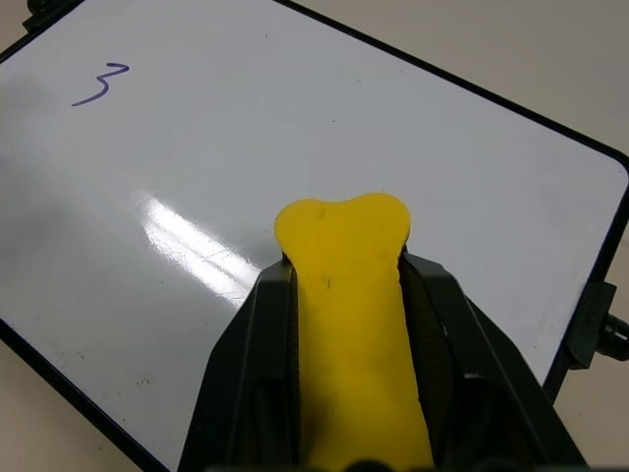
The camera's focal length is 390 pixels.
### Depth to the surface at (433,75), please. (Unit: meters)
0.172 m from the camera.

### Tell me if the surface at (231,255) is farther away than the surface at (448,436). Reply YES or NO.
YES

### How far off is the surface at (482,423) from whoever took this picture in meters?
It's 0.063 m away.

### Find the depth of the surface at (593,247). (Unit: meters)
Close to 0.135 m.

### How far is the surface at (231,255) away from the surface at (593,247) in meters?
That's roughly 0.127 m.

